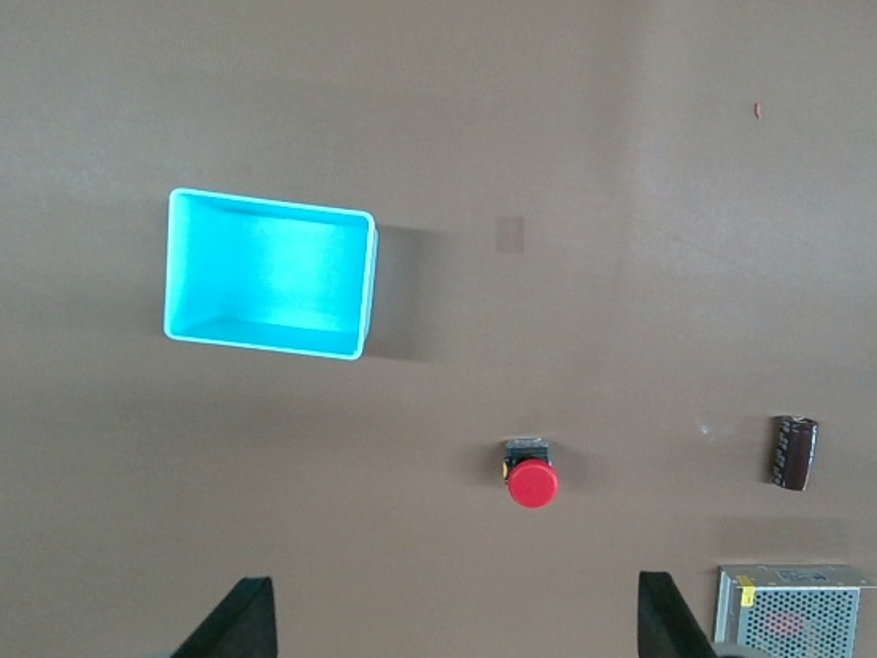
The width across the red button works out to 3.8 cm.
